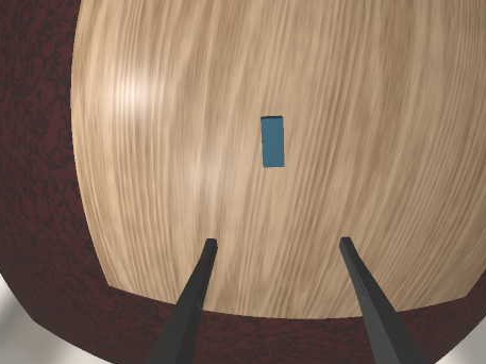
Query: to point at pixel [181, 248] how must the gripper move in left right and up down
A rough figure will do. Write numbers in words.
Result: Seventeen centimetres to the left; twenty-one centimetres down.
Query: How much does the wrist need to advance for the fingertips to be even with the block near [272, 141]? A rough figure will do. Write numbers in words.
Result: Twenty centimetres.
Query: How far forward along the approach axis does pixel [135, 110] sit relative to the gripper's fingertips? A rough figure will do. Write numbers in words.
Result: Twenty-three centimetres.
